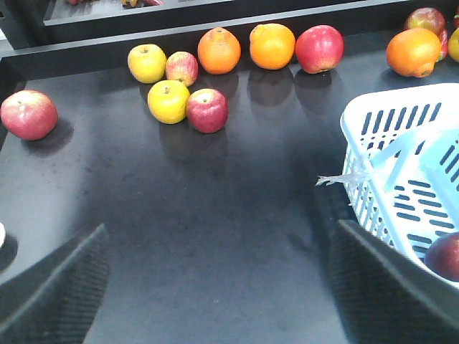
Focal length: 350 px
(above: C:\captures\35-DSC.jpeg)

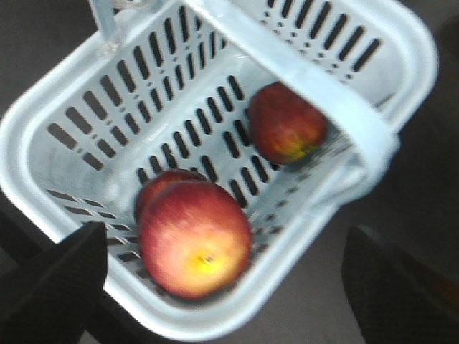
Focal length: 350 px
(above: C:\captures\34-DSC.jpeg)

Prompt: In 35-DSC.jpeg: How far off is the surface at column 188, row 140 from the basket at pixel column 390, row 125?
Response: Somewhere around 32.9 centimetres.

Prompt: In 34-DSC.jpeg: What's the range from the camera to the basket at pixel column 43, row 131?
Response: It's roughly 23.1 centimetres from the lens.

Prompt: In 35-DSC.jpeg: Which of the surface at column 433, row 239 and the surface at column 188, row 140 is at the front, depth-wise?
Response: I'd say the surface at column 433, row 239.

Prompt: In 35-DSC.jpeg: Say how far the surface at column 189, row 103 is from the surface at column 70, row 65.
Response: About 33.5 centimetres apart.

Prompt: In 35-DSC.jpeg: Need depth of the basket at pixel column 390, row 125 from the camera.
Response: 51.5 centimetres.

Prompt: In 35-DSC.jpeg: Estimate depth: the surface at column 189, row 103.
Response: I'd say 62.3 centimetres.

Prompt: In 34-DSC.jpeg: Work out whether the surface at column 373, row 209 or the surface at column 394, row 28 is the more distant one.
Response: The surface at column 373, row 209, it's more distant.

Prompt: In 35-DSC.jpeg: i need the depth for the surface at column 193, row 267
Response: About 49.4 centimetres from the camera.

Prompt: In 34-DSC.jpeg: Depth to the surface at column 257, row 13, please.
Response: I'd estimate 32.4 centimetres.

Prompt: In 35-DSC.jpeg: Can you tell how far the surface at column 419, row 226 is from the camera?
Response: Maybe 50.4 centimetres.

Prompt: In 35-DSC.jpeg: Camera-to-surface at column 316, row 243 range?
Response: Somewhere near 50.2 centimetres.

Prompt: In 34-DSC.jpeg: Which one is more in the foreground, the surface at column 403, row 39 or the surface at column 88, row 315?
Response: The surface at column 88, row 315 is closer.

